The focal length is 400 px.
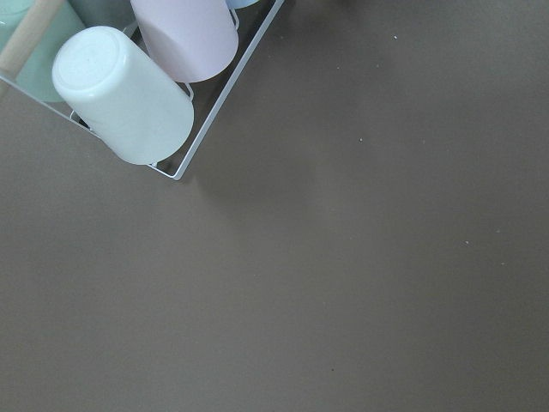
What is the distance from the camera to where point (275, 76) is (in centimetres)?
40.9

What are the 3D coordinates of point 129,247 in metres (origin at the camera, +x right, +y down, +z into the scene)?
(-0.146, 0.040, 0.403)

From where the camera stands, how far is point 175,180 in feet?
1.335

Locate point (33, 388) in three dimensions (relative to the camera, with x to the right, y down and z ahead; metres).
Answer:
(-0.241, 0.180, 0.396)

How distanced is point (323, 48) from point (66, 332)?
387mm

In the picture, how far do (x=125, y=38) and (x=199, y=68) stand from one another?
2.54 inches

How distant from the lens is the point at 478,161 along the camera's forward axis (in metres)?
0.379

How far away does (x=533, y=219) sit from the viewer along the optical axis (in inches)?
14.50

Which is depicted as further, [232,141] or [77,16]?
[232,141]

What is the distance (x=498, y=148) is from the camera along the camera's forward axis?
379 mm

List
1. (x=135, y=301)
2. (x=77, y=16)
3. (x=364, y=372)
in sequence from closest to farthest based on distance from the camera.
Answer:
(x=77, y=16)
(x=364, y=372)
(x=135, y=301)

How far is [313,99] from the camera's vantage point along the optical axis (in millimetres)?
402

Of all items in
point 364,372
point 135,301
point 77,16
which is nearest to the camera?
point 77,16

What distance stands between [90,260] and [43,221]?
2.64 inches

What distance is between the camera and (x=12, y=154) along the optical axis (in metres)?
0.427

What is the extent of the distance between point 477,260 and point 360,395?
16.4 cm

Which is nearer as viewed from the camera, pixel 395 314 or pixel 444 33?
pixel 395 314

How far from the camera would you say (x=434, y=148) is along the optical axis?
385mm

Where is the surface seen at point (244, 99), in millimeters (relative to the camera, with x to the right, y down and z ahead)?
(-31, -111, 409)

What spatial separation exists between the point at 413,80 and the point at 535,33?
0.417 ft

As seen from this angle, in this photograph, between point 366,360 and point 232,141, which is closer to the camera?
point 366,360

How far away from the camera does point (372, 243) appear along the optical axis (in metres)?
0.380

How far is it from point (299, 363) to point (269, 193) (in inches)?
6.45
